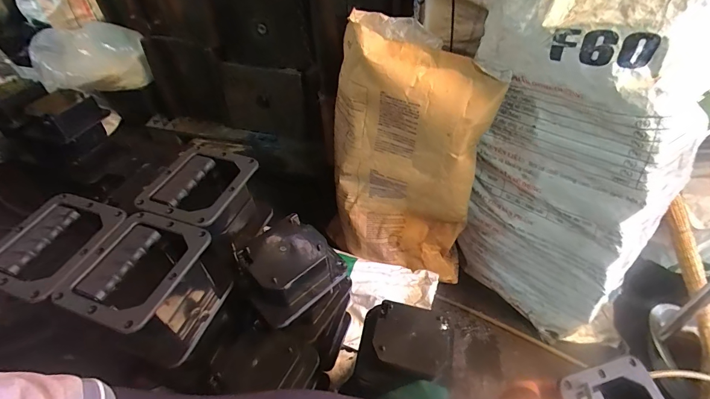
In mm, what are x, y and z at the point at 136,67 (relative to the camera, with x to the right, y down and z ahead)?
(-904, -545, 1487)

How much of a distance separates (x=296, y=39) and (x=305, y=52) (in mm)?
49

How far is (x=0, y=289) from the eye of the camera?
0.450 metres

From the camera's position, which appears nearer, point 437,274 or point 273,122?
point 437,274

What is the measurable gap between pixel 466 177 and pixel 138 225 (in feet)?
2.003

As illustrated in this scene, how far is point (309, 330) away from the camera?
0.625m

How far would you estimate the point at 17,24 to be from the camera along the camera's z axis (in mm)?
2008

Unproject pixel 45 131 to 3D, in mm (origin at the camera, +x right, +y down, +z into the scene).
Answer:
(-775, -171, 900)

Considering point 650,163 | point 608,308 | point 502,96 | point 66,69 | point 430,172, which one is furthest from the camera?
point 66,69

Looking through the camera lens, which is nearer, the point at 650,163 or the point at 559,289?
the point at 650,163

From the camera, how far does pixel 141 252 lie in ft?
1.577

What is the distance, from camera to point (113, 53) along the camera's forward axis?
157.7 centimetres

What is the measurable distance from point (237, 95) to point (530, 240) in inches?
48.04

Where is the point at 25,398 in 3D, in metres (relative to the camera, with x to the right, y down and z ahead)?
(-0.208, 0.125, 0.226)

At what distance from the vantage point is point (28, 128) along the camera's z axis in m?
0.921

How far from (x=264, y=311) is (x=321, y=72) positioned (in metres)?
0.894

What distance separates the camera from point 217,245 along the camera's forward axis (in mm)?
623

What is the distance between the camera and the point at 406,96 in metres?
0.705

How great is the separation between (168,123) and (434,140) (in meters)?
1.284

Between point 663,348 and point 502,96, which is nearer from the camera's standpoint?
point 502,96

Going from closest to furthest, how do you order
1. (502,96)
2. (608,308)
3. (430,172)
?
1. (502,96)
2. (430,172)
3. (608,308)

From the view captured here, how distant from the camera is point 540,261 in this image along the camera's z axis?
0.826 meters

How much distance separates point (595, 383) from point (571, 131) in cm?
42.1
